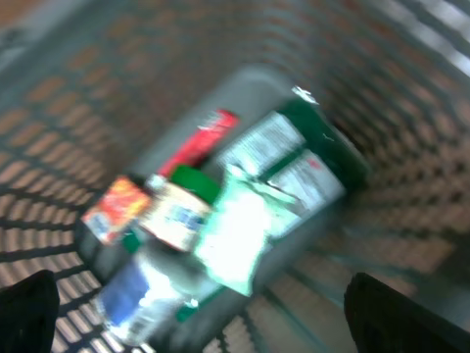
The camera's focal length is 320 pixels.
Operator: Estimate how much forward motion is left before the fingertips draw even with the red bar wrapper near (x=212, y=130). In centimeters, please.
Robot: 34.3 cm
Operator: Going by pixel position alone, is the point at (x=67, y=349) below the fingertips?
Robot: yes
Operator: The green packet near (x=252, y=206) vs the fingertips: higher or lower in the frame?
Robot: higher
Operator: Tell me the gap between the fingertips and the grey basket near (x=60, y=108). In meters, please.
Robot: 0.217 m
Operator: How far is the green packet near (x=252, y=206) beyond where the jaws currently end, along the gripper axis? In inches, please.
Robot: 10.0 in
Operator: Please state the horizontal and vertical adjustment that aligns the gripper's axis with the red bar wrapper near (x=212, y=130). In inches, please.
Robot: right: 0.5 in / down: 2.4 in
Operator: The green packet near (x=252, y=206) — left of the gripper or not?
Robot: no
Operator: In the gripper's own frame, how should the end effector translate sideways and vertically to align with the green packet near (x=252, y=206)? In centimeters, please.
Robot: right: 5.9 cm / down: 12.6 cm
